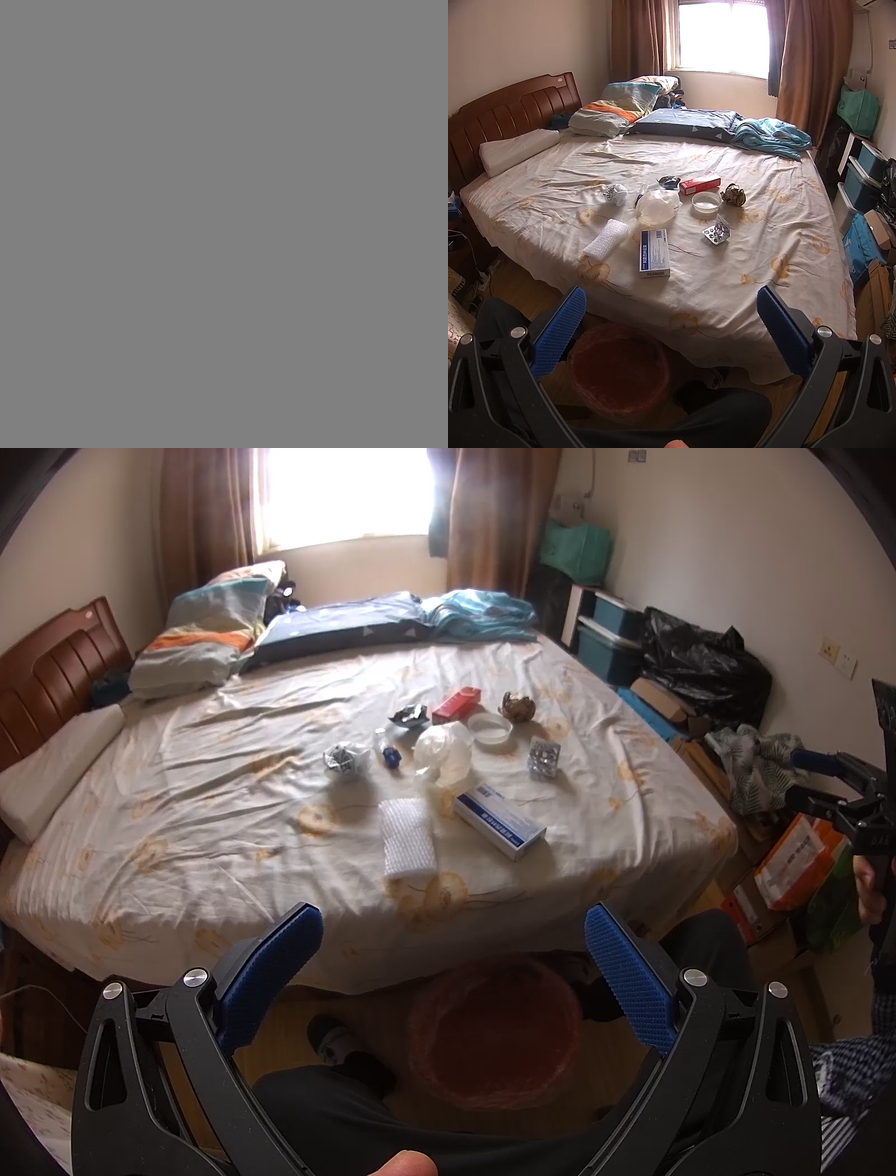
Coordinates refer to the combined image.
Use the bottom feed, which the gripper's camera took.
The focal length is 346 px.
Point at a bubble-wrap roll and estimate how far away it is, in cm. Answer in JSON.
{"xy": [407, 839], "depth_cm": 47.1}
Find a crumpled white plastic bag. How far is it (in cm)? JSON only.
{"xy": [444, 754], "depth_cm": 51.4}
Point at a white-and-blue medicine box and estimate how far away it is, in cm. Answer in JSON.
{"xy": [500, 819], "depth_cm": 49.0}
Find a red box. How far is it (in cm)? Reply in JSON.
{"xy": [457, 704], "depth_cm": 70.6}
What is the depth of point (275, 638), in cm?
101.4
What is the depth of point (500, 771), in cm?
60.0
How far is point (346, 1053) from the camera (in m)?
0.638
